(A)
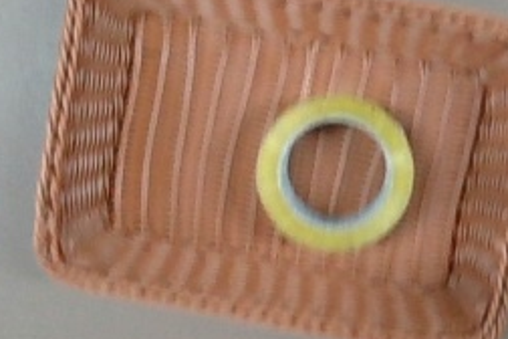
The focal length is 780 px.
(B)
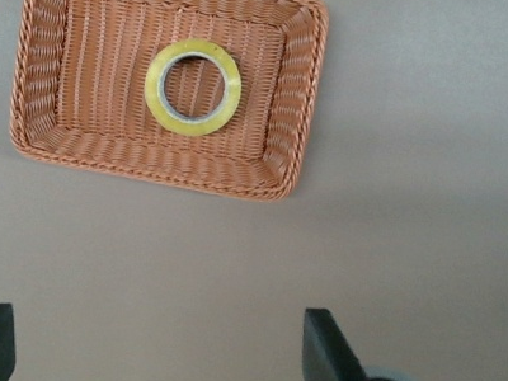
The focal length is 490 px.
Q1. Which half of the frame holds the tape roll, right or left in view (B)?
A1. left

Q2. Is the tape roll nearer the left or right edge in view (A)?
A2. right

